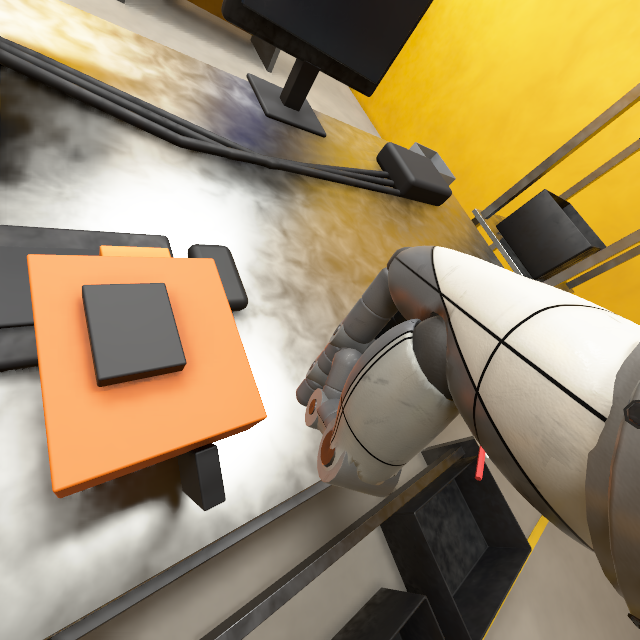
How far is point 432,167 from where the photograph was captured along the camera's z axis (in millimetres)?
1190

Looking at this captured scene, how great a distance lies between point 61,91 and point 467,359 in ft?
2.44

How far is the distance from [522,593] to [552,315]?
2191 millimetres

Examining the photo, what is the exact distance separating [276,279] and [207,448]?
35.3cm

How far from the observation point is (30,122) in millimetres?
458

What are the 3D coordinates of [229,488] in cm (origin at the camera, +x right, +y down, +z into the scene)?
(-10.6, 19.8, 36.4)

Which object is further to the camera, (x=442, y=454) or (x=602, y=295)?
(x=602, y=295)

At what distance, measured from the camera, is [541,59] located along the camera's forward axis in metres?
2.53

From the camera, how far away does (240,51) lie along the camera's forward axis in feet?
9.27

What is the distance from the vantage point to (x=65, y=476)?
0.634 ft

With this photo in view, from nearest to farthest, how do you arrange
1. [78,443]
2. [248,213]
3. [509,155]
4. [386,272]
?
[386,272] → [78,443] → [248,213] → [509,155]

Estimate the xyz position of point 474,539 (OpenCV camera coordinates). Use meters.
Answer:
(0.753, 1.069, 1.511)

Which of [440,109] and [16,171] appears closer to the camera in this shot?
[16,171]

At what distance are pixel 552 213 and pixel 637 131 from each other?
1.81m

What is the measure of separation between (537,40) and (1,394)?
385.9cm

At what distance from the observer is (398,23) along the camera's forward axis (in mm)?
823

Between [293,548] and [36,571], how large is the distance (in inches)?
40.03

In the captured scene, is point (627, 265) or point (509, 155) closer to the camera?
point (627, 265)

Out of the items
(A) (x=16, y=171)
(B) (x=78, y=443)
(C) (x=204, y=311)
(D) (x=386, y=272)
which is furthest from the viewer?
(A) (x=16, y=171)

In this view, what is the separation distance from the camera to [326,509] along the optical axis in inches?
47.45

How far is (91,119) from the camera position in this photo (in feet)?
1.71

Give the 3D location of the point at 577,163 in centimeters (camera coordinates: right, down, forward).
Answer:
(201.4, -122.4, 242.8)

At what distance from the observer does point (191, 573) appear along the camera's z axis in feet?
2.96
